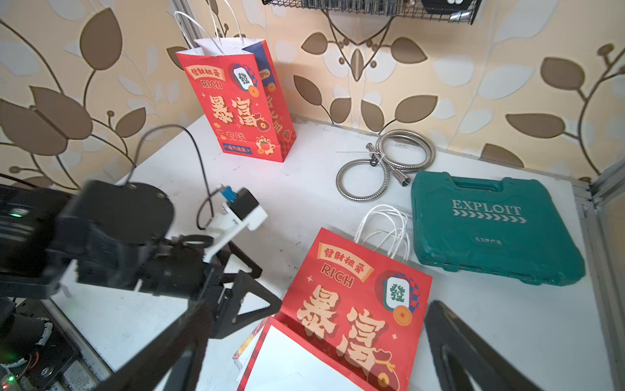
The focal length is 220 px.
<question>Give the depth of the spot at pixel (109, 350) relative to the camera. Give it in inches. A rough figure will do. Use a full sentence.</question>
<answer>In camera coordinates, the spot at pixel (109, 350) has a depth of 15 in.</answer>
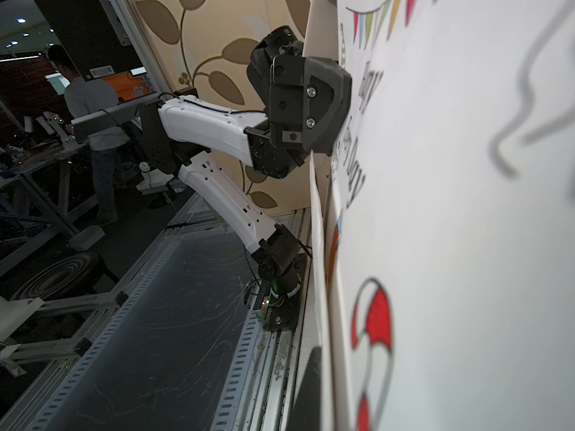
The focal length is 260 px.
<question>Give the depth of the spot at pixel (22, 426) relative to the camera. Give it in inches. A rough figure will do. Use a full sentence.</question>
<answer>In camera coordinates, the spot at pixel (22, 426) has a depth of 23 in.</answer>
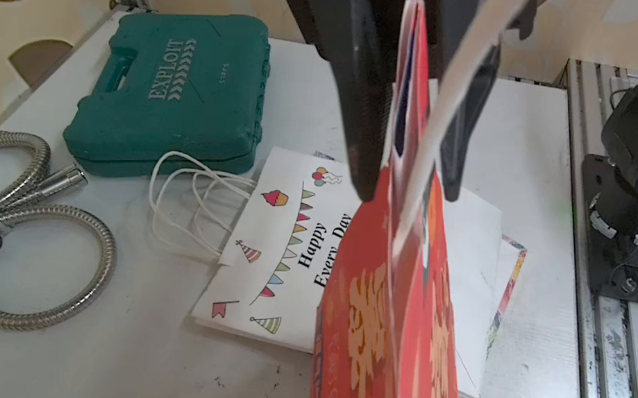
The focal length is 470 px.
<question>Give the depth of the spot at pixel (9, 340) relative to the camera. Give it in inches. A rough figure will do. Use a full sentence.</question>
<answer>In camera coordinates, the spot at pixel (9, 340) has a depth of 18 in.</answer>
